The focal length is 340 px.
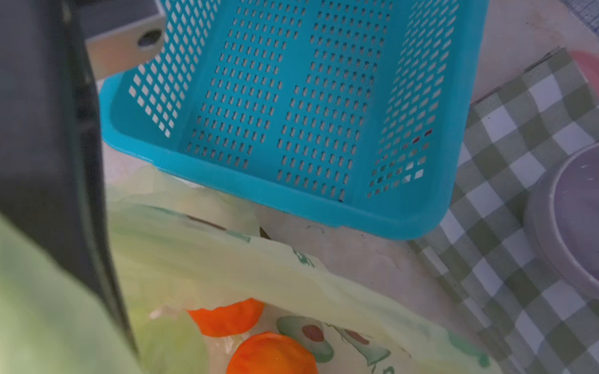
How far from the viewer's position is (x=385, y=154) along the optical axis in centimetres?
32.7

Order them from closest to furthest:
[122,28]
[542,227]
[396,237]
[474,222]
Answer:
1. [122,28]
2. [396,237]
3. [542,227]
4. [474,222]

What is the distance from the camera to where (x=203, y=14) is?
0.342m

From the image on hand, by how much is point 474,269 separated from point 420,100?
143mm

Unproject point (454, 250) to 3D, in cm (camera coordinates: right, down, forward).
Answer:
(12.6, 5.2, 33.3)

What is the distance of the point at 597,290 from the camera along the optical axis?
0.960 feet

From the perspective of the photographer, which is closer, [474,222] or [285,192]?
[285,192]

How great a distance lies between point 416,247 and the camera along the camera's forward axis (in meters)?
0.332

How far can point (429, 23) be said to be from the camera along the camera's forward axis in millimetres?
337

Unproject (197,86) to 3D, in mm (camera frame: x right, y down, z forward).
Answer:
(-111, -100, 352)

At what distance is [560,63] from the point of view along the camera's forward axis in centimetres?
38.0

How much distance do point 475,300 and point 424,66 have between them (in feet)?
0.606

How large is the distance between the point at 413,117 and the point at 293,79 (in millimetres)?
132

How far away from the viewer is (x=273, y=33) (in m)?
0.384

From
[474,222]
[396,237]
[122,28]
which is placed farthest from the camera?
[474,222]

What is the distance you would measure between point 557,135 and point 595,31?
13.4 centimetres

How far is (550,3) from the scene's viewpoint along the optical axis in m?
0.428

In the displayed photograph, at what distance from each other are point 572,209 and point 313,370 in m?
0.245

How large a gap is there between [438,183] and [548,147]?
0.626ft

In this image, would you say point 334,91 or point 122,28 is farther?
point 334,91

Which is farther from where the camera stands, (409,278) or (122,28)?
(409,278)

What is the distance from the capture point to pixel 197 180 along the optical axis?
0.236m

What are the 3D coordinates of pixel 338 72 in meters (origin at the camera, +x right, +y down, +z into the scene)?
(0.035, -0.111, 0.382)
